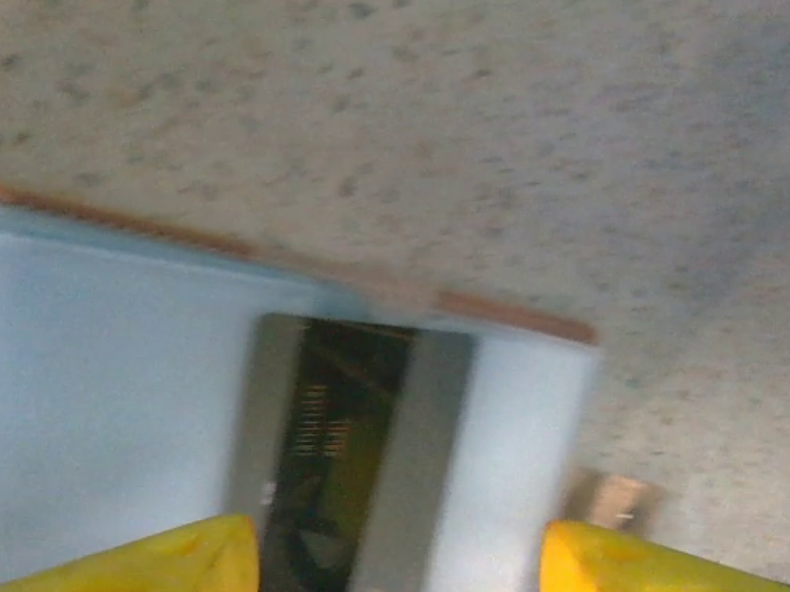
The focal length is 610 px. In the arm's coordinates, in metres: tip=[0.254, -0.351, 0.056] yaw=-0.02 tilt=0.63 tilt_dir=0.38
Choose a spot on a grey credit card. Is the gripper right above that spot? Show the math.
Grey credit card: pixel (352, 403)
Going straight down, the gripper lands at: (298, 464)
Gap right in the image ≈ 0.012 m
Gap up in the image ≈ 0.011 m
Image right, in the arm's axes = (cos(yaw), sin(yaw)) = (cos(-0.02), sin(-0.02)) = (1.000, -0.020)
Image up, in the arm's axes = (-sin(yaw), cos(yaw)) = (0.020, 1.000)
Move = gap right * image right + gap up * image up = 0.012 * (1.000, -0.020) + 0.011 * (0.020, 1.000) = (0.012, 0.011) m
Target = tip + move = (0.254, -0.351) + (0.012, 0.011) = (0.266, -0.340) m
Distance to move = sqrt(0.012^2 + 0.011^2) = 0.016 m
Lined up (within 0.02 m)? 0.016 < 0.02, so yes
